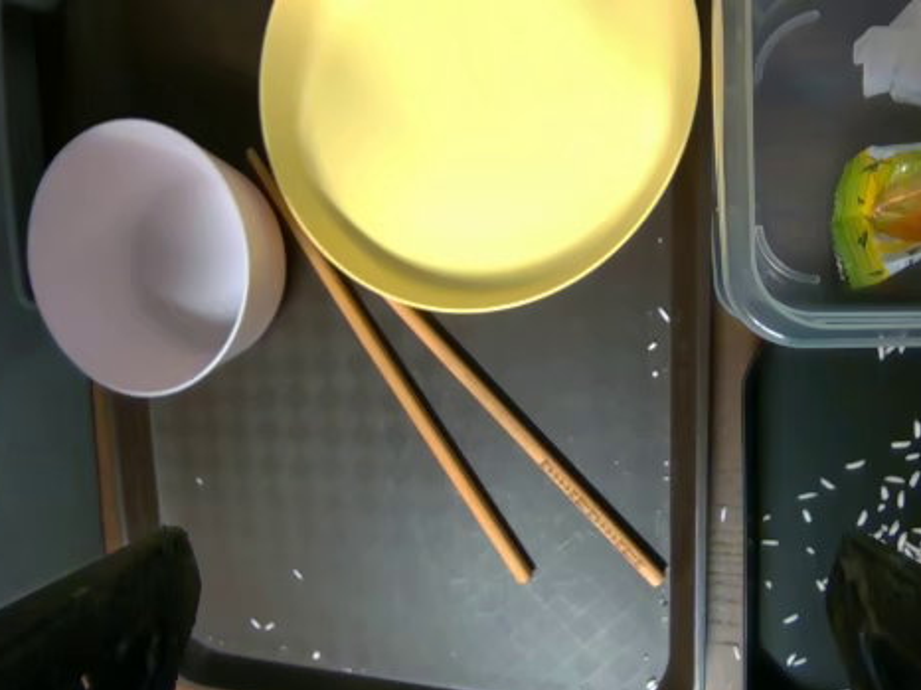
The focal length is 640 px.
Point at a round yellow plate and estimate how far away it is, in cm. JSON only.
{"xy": [477, 119], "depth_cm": 27.4}
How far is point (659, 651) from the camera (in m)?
0.28
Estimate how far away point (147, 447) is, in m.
0.35
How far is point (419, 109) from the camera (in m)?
0.28
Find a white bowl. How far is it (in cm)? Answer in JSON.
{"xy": [157, 256], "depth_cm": 32.8}
